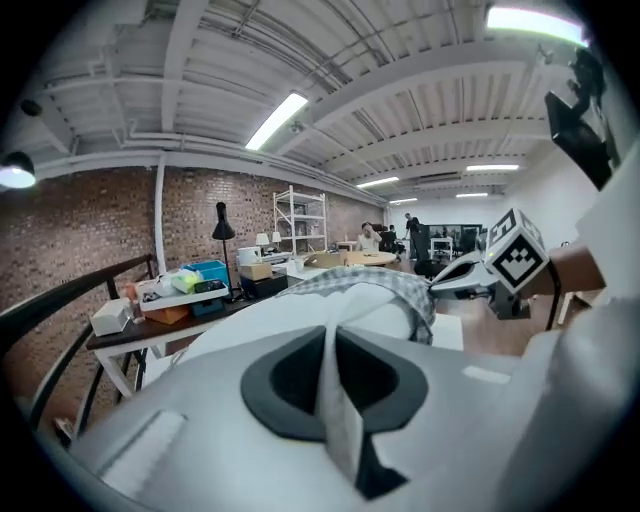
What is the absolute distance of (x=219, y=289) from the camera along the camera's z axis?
58.2cm

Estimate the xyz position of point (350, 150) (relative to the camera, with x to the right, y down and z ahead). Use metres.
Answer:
(0.607, -2.352, 3.083)

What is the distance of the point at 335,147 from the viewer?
2926 mm

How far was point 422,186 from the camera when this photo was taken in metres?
4.284

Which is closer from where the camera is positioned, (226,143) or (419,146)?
(226,143)

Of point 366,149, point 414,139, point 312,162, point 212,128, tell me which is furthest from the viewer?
point 312,162

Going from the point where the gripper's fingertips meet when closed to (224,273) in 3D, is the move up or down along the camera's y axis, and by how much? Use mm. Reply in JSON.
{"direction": "down", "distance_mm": 82}

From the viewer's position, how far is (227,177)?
2354 mm

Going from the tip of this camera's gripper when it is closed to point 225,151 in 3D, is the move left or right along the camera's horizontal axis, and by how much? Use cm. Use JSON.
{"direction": "left", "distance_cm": 164.2}

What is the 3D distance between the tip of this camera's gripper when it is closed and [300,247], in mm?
3601

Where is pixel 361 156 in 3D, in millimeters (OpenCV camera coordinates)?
(839, -2157, 3023)

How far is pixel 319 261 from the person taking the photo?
1.311 meters

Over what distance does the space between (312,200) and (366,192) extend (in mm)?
2586

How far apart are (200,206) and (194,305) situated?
2.402 metres

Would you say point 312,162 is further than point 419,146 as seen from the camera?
Yes

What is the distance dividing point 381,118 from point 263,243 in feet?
9.348

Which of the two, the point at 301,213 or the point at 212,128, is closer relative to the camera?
the point at 212,128

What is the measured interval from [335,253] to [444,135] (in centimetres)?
295.7

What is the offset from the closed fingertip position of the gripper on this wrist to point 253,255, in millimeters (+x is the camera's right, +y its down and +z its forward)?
(-628, -24, 1146)

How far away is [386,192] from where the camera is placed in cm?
513.1

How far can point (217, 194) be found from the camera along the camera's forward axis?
2.260 m

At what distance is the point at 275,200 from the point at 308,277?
8.219 feet

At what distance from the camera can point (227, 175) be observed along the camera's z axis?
234.8 centimetres

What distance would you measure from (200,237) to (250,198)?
46.84 inches

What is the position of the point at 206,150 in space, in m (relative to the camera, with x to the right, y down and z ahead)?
(-1.882, -1.631, 1.782)

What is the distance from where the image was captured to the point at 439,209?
179.55 inches

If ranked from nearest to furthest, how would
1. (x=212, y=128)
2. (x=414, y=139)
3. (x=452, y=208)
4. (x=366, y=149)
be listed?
(x=212, y=128), (x=414, y=139), (x=366, y=149), (x=452, y=208)
